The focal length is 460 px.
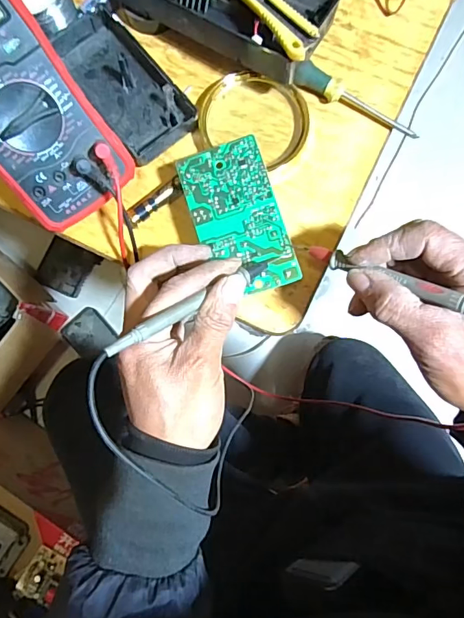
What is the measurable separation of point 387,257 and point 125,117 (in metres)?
0.247

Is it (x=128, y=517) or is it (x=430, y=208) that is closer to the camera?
(x=128, y=517)

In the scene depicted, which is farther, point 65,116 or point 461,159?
point 461,159

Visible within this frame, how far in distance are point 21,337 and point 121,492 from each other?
1.759 feet

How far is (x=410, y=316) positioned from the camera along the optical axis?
268 mm

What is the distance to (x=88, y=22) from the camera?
38.9 cm

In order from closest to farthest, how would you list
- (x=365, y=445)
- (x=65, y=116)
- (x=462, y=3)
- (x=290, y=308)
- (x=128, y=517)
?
(x=128, y=517) < (x=65, y=116) < (x=290, y=308) < (x=365, y=445) < (x=462, y=3)

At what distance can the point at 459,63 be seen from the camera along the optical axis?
946 mm

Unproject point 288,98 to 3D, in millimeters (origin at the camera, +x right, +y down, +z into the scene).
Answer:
(47, -176, 390)

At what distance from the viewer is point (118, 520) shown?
11.07 inches

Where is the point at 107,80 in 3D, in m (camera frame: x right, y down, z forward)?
(-0.106, -0.193, 0.393)

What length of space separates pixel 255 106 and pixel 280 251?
13.8cm

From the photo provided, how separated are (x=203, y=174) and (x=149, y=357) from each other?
0.487ft

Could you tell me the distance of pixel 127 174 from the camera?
14.00 inches

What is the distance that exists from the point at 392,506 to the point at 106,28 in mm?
512

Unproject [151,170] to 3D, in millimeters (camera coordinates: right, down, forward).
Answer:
(-67, -116, 388)

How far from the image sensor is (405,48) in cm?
39.5

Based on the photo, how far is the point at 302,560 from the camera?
0.392 meters

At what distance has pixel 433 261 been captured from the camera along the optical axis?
10.78 inches

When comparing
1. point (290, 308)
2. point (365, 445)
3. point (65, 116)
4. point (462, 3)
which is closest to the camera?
point (65, 116)

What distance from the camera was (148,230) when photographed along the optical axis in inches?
14.95

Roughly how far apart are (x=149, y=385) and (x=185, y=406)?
25 millimetres

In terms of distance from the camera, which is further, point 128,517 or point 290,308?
point 290,308
